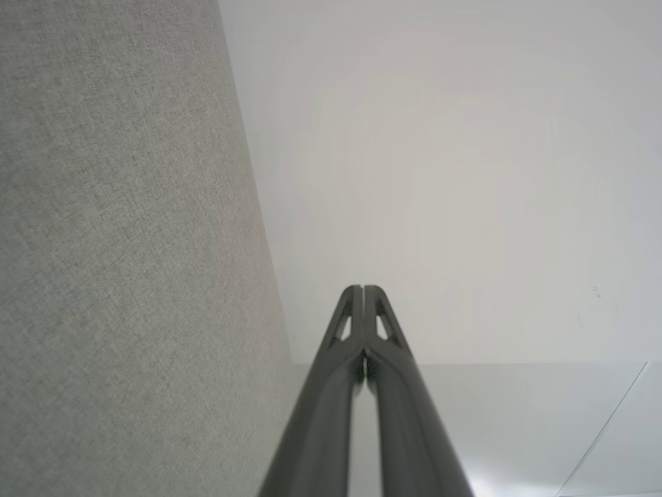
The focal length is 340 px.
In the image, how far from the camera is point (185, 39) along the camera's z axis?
25.5cm

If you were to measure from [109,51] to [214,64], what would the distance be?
136 mm

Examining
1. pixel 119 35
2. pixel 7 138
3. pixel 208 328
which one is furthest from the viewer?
pixel 208 328

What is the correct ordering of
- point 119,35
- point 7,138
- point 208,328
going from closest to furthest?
point 7,138 < point 119,35 < point 208,328

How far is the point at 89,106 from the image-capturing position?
17.0cm

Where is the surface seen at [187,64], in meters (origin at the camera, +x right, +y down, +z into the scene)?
(-0.107, -0.138, 0.257)

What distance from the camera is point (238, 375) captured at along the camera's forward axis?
335mm

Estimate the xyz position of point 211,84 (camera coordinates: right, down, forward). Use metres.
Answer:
(-0.103, -0.143, 0.297)

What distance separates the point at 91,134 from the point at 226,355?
0.667ft

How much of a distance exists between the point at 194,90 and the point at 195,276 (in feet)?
0.467

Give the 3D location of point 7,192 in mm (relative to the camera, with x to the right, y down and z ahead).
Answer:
(-122, -21, 135)

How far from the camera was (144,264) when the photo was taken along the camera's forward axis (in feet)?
0.673

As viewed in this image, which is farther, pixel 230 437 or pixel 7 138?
pixel 230 437

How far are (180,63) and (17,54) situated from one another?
0.127m

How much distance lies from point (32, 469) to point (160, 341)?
8.3cm

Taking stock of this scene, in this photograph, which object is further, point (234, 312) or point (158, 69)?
point (234, 312)

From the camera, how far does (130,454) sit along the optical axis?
198mm

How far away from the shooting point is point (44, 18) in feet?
0.478

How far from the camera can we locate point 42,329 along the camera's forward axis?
149 millimetres

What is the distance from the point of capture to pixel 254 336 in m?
0.375

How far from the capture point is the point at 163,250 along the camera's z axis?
8.79 inches

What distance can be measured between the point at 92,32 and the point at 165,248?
0.120m

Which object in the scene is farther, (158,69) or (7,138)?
(158,69)
